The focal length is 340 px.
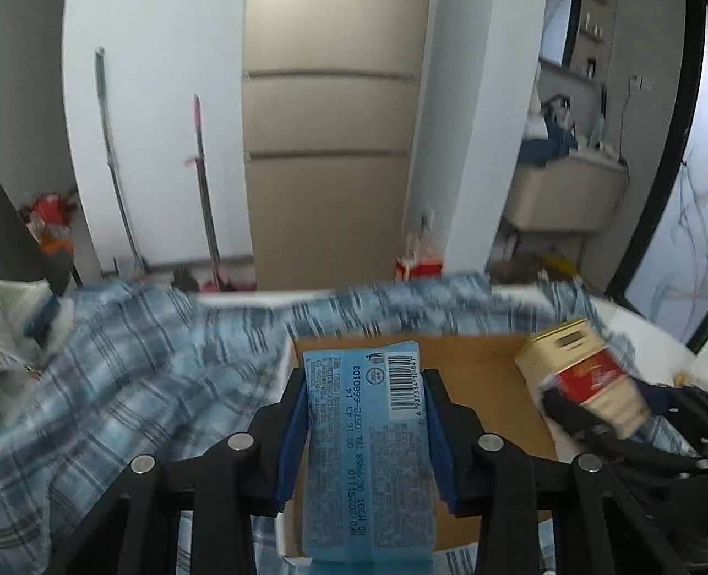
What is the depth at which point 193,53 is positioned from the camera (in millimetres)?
1023

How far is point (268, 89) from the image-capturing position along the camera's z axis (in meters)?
0.804

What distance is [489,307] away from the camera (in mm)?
386

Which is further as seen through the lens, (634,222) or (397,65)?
(634,222)

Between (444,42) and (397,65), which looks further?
(444,42)

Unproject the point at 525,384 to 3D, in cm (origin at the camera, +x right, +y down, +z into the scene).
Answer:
(17.4, 9.9, 30.3)

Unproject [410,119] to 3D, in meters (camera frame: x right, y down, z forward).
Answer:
(0.170, -0.519, 0.940)

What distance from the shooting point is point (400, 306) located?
0.379m

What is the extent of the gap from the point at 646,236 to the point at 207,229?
2245mm

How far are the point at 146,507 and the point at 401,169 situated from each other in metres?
1.097

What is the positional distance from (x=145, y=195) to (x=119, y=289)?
4.393 ft

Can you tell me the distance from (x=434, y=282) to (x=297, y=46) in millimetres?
764

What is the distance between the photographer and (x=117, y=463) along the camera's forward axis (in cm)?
18.4

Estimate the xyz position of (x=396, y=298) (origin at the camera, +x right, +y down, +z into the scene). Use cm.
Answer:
(5.0, 1.3, 40.0)

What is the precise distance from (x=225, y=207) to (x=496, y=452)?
5.292ft

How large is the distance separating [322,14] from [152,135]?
943mm

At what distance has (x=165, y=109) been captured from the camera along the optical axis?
44.69 inches

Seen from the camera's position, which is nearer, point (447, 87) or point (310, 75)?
point (310, 75)

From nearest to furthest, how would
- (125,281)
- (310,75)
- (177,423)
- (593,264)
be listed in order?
(177,423)
(125,281)
(310,75)
(593,264)

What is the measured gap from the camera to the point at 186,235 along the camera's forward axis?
1528mm

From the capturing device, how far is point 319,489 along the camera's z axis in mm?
93

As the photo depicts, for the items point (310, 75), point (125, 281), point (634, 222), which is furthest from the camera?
point (634, 222)

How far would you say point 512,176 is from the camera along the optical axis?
1.223 metres
